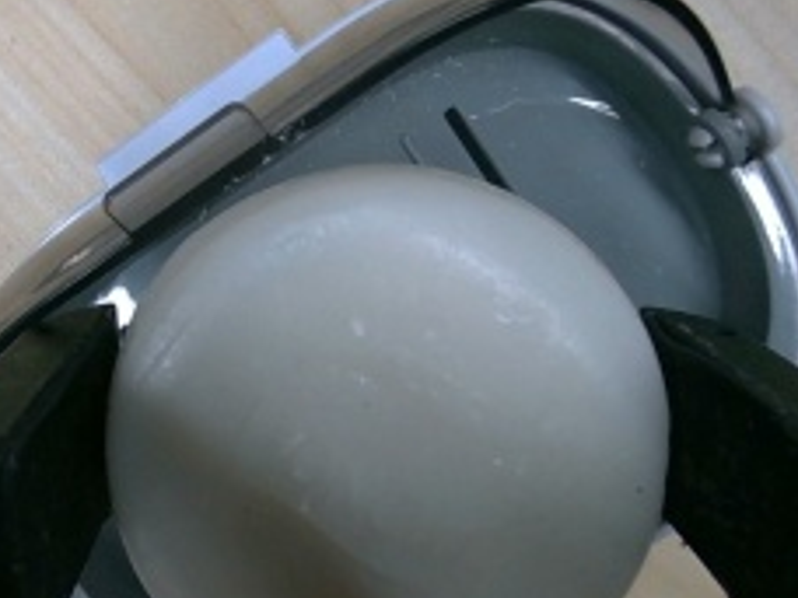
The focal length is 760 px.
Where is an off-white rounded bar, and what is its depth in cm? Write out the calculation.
Position in the image: (383, 449)
Edges: (110, 442), (666, 442)
Apparent size = 666 − 110 = 556 px
Real size ≈ 6.1 cm
Distance from the camera = focal length × real size ÷ apparent size = 760 × 6.1 ÷ 556 = 8.3 cm
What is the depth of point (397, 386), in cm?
7.7
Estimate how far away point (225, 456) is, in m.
0.080
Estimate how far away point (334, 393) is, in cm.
7.8
